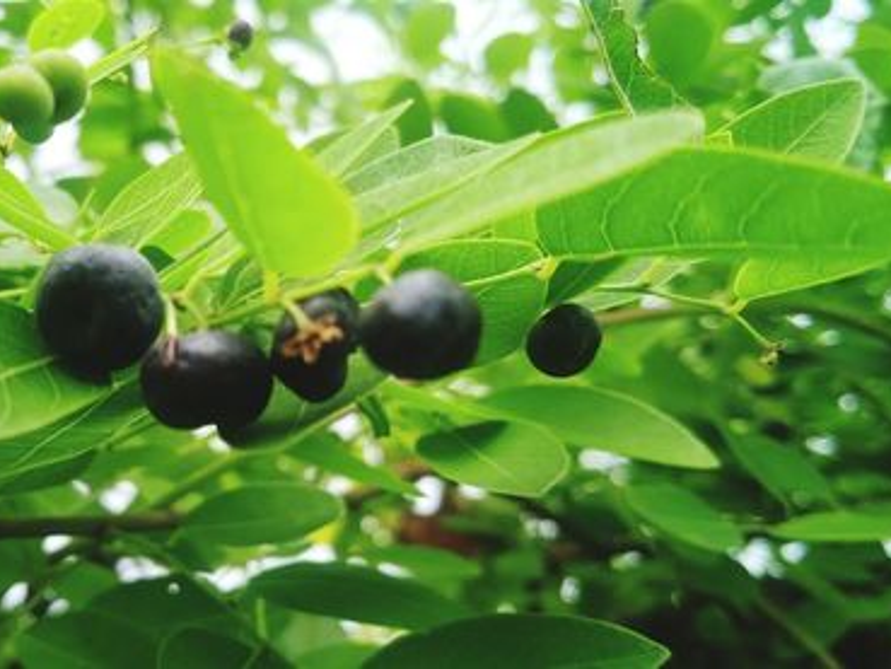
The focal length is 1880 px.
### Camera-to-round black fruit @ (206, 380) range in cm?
12.5 centimetres.

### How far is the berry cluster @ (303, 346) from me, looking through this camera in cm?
12.6 centimetres.

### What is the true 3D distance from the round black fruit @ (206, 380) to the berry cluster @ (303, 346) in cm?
0.7 centimetres.

